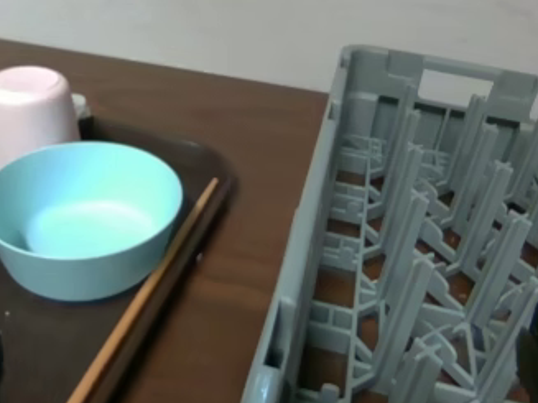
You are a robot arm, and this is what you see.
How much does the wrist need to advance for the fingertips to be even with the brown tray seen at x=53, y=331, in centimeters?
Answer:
approximately 14.8 cm
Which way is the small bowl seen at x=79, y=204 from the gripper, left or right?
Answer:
left
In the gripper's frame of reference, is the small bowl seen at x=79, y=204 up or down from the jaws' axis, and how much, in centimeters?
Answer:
down 11.5 cm
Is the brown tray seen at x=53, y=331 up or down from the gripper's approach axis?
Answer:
down
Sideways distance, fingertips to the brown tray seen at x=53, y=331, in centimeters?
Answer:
left 10.8 cm
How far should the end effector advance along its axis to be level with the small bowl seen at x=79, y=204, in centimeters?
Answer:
approximately 25.2 cm
